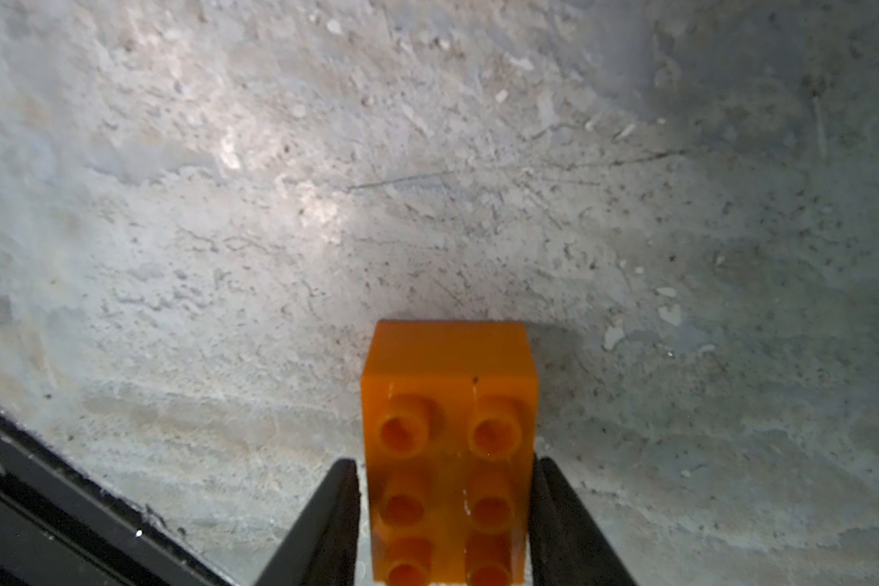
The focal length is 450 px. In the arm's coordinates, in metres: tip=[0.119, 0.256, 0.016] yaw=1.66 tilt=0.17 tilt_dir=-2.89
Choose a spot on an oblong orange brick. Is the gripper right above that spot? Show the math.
Oblong orange brick: at (449, 386)
Spot straight below the gripper: (432, 485)
Gap right in the image: about 0.003 m
Gap up in the image: about 0.028 m
Image right, in the arm's axes = (cos(yaw), sin(yaw)) = (cos(1.66), sin(1.66)) = (-0.089, 0.996)
Image up, in the arm's axes = (-sin(yaw), cos(yaw)) = (-0.996, -0.089)
Move = gap right * image right + gap up * image up = 0.003 * (-0.089, 0.996) + 0.028 * (-0.996, -0.089) = (-0.028, 0.000) m
New position = tip + move = (0.119, 0.256) + (-0.028, 0.000) = (0.091, 0.256) m
Distance to move = sqrt((-0.028)^2 + 0.000^2) = 0.028 m
Lined up (within 0.02 m)? 0.028 >= 0.02, so no
